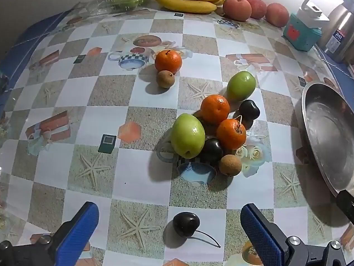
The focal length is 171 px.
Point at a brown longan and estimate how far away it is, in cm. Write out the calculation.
Position in the image: (230, 165)
Endpoints: (230, 154), (230, 176)
Size in pixels = 176 − 154 = 22 px
Physical size ≈ 2.5 cm
Distance = focal length × physical size / size in pixels = 171 × 2.5 / 22 = 19.4 cm
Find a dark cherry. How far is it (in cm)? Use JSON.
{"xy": [185, 225], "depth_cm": 16.1}
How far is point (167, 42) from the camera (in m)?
0.270
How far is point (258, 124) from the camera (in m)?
0.216
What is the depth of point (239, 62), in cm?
25.3
